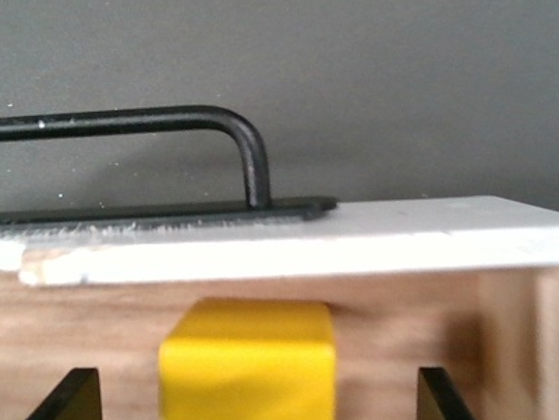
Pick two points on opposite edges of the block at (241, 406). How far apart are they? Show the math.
Physical size ≈ 5.0 cm
Edges: (161, 406), (333, 406)
Apparent size = 333 − 161 = 172 px
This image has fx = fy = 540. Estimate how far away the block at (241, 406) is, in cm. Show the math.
Distance = focal length × physical size / apparent size = 540 × 5.0 / 172 = 15.7 cm
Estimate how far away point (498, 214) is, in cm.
16.3
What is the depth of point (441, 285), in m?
0.204
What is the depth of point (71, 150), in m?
0.312
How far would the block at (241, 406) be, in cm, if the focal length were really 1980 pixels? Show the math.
Distance = focal length × physical size / apparent size = 1980 × 5.0 / 172 = 57.6 cm
